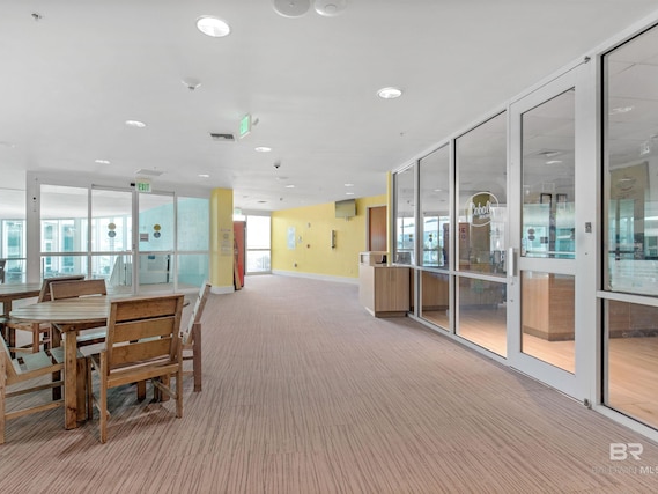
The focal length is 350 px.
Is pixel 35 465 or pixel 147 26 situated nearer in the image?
pixel 35 465

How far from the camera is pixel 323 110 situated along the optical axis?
393cm

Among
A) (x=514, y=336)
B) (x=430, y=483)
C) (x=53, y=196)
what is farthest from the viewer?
(x=53, y=196)

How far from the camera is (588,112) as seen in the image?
9.28 ft

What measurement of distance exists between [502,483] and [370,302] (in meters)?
4.56

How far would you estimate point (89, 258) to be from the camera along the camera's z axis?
784 centimetres

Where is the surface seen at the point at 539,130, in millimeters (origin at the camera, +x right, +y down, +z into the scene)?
(2132, -1186, 3643)

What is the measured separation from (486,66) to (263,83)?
1965 mm

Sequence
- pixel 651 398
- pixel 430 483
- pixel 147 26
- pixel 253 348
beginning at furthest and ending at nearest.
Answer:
pixel 253 348, pixel 651 398, pixel 147 26, pixel 430 483

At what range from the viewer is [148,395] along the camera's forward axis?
2951mm

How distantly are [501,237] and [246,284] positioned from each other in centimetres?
903

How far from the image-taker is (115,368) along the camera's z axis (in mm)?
2266

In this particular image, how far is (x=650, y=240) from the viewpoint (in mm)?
2637

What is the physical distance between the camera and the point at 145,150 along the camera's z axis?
18.4 ft

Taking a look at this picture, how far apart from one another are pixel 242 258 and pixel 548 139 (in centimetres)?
868

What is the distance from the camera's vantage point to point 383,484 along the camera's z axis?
6.19 ft

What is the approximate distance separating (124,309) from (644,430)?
354 centimetres

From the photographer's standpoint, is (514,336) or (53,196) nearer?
(514,336)

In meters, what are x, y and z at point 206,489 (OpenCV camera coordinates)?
(-0.64, 1.27, 1.81)

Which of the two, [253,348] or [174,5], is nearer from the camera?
[174,5]

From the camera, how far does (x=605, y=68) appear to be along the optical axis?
278 centimetres

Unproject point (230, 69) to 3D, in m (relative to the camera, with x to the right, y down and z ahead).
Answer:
(-0.85, -1.52, 2.98)

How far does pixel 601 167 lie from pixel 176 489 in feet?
11.7
